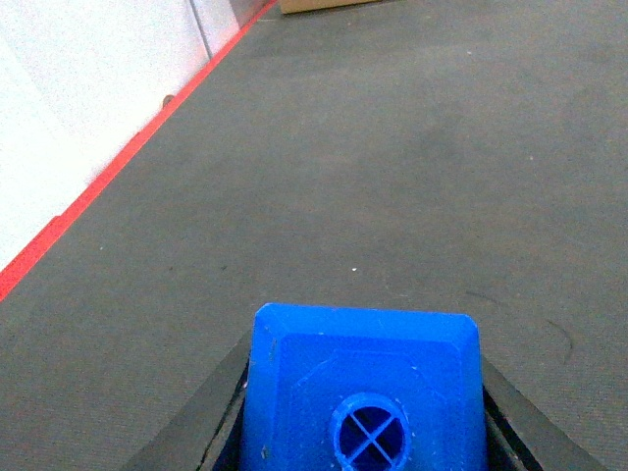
**Question:** What's the z-distance of the white wall at <89, 109> from the camera? Round it. Tell me briefly.
**Answer:** It's about 27 inches away.

**Question:** What's the straight distance from the white wall at <89, 109> over to the spot at pixel <334, 328>? Round it. Tell me briefly.
**Answer:** The distance is about 31 inches.

**Question:** In this picture, how far from the camera is the spot at pixel <602, 84>? Round it. Tell me briefly.
**Answer:** Estimated at 24 inches.

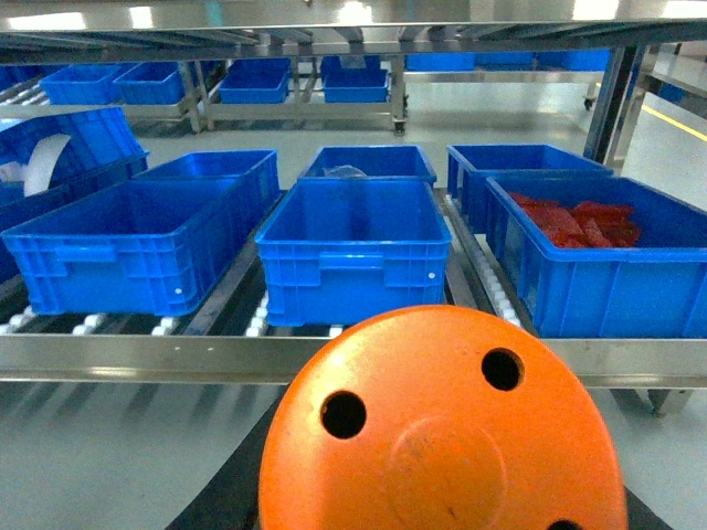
**Question:** What's the z-distance of the spot at pixel <658, 324> from the camera? Round it. Tell me briefly.
**Answer:** It's about 29 inches away.

**Question:** What's the straight distance from the orange cap at <442, 431> over to the spot at pixel <63, 422>? Round it. Tell me briefly.
**Answer:** The distance is about 50 inches.

**Question:** In this picture, how far from the camera is the spot at pixel <123, 225>? Round it. Tell me briefly.
**Answer:** Estimated at 44 inches.

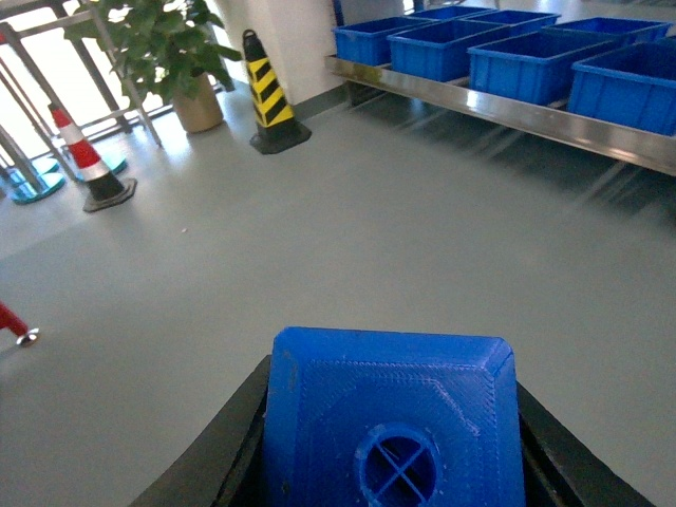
**Question:** What's the z-distance of the red-and-white cone at <90, 170> from the camera? Round it. Tell me briefly.
**Answer:** It's about 93 inches away.

**Question:** What's the straight distance from the spot at pixel <177, 492> over to the red-and-white cone at <90, 170>? Round it. Tell me briefly.
**Answer:** The distance is about 109 inches.

**Question:** In this picture, how far from the camera is the spot at pixel <486, 397>? Round it. Tell me briefly.
**Answer:** Estimated at 3 inches.

